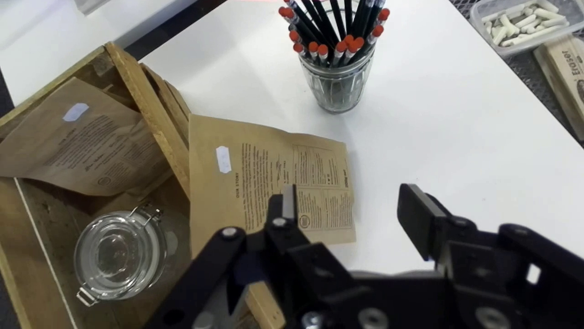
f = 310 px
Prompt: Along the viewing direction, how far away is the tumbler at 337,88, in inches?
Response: 12.9

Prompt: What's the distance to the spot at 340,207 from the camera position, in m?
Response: 0.358

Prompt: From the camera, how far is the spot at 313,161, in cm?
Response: 34.5

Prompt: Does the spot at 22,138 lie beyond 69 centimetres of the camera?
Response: no

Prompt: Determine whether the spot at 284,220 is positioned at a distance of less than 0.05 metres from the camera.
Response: no

